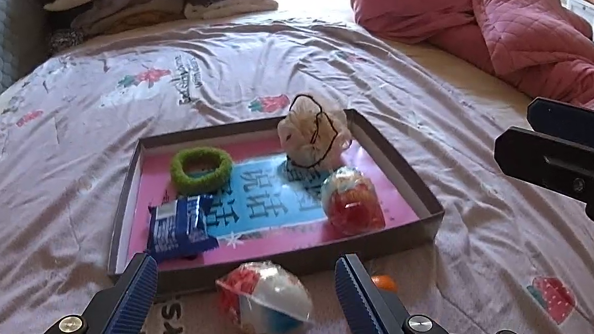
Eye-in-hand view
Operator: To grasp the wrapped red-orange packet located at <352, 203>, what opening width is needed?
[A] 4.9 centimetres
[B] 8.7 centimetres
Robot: A
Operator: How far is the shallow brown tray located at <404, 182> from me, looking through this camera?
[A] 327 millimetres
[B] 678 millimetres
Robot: A
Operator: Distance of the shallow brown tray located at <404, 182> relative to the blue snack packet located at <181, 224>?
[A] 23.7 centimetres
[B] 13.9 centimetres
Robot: A
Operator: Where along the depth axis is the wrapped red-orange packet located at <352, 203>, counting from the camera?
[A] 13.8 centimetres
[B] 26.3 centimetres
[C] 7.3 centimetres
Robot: B
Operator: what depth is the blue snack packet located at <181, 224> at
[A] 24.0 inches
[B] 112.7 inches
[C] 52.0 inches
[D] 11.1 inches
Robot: D
